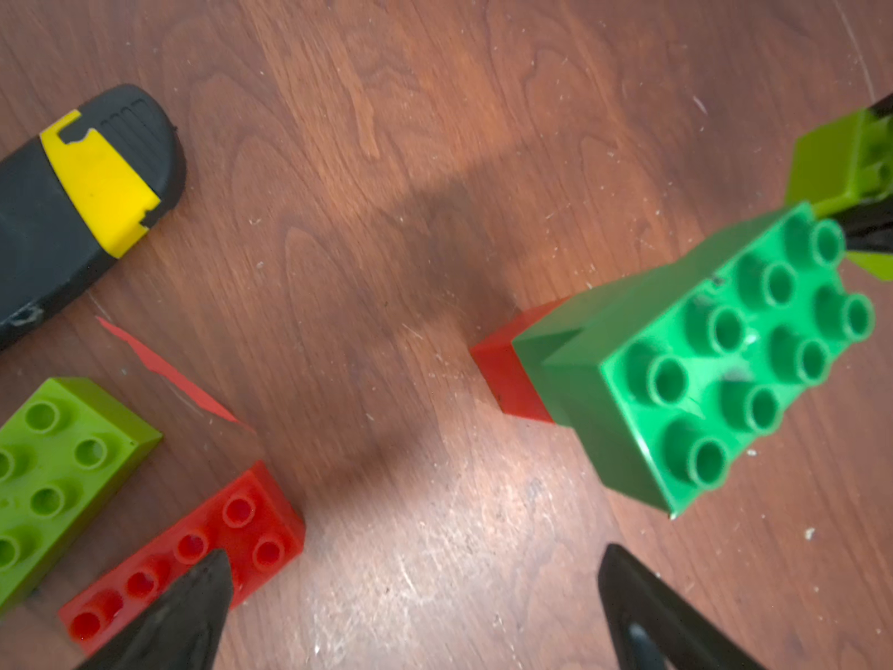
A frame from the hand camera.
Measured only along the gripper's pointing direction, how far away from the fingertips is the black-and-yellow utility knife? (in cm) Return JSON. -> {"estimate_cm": 6.3}
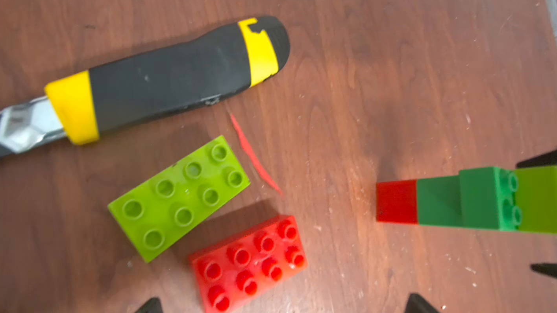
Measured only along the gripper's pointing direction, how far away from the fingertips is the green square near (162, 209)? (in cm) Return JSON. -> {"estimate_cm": 4.3}
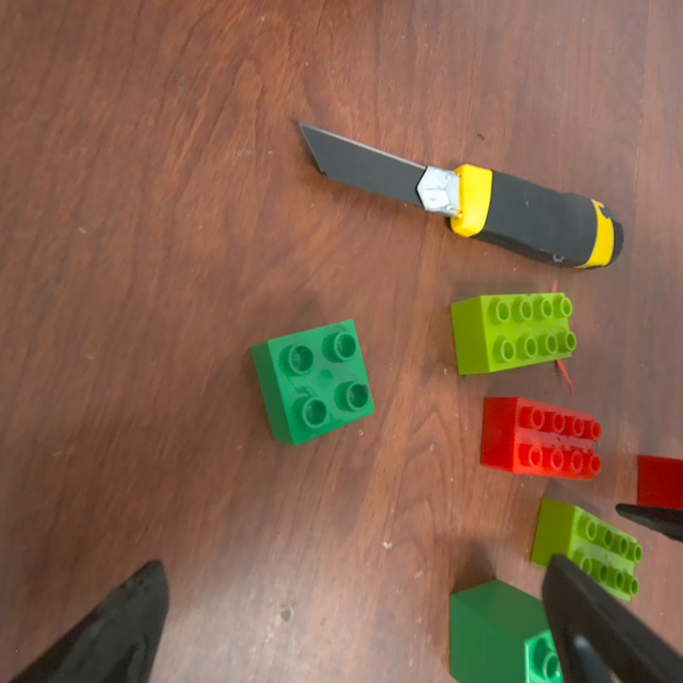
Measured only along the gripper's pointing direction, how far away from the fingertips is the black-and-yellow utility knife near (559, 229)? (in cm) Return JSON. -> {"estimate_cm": 14.7}
